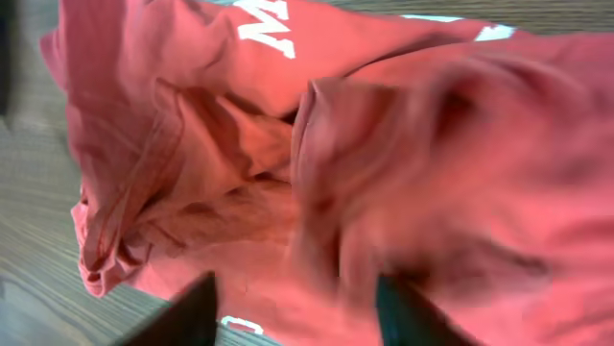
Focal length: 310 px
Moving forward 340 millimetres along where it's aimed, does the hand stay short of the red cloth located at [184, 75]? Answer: No
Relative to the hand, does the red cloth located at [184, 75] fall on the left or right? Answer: Left
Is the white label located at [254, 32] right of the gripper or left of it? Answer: Left
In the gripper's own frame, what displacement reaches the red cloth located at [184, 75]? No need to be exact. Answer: Left: 8 centimetres, up: 4 centimetres, forward: 14 centimetres
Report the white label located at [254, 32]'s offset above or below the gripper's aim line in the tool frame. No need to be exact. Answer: Up: 7 centimetres
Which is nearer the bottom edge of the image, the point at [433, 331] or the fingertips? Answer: The point at [433, 331]
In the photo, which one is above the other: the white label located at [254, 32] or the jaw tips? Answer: The white label located at [254, 32]
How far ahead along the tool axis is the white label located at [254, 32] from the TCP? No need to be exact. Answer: ~12 centimetres
